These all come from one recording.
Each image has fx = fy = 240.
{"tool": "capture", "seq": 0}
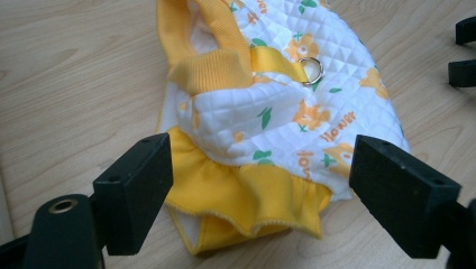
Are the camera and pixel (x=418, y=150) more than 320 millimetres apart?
No.

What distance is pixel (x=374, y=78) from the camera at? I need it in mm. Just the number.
168

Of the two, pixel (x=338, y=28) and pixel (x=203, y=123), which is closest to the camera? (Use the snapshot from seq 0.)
pixel (x=203, y=123)

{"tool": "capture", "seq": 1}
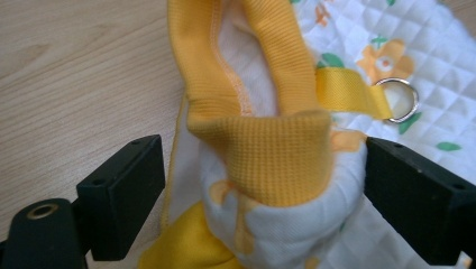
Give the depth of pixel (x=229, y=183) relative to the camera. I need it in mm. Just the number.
74

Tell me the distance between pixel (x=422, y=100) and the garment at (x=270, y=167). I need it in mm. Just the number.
108

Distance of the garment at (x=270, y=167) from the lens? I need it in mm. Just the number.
63

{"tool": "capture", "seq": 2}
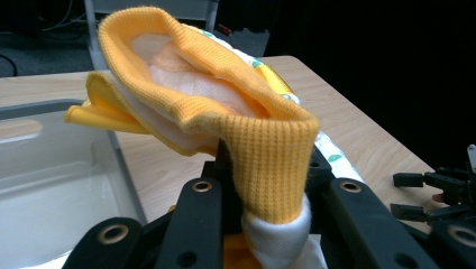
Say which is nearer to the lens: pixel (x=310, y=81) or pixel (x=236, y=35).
pixel (x=310, y=81)

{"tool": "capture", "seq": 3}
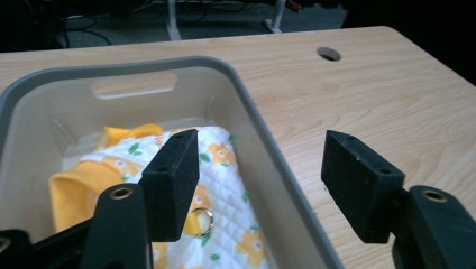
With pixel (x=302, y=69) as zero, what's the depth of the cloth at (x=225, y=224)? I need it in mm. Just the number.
-215

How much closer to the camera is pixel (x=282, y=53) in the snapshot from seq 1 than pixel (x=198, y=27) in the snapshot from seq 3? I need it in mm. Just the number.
1519

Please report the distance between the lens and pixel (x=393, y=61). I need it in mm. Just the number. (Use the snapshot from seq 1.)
132

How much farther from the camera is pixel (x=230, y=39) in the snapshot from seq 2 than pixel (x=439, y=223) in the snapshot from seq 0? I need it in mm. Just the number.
2012

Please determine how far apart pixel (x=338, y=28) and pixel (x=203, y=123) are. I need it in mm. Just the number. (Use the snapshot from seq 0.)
141

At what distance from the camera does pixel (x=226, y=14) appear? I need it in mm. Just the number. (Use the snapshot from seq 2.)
2037

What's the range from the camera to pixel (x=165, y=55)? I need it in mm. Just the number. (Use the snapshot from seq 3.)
386

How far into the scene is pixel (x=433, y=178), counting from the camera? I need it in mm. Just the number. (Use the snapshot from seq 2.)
363

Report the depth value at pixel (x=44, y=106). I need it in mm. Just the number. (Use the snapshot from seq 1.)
121

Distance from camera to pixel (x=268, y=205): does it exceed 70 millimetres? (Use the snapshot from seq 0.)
Yes.

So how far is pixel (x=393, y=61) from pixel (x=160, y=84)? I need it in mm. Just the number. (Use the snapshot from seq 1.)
128

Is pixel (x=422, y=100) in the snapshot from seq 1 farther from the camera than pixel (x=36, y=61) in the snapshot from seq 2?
No.

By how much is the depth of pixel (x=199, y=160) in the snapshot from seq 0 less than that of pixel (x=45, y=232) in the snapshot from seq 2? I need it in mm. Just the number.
87

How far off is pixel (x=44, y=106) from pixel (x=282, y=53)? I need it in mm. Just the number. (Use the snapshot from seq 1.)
119

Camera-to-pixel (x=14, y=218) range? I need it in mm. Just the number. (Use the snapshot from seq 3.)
166

